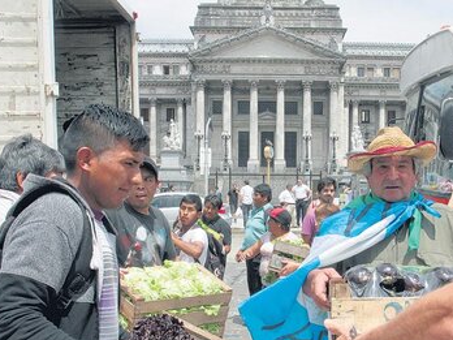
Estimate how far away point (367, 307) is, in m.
2.68
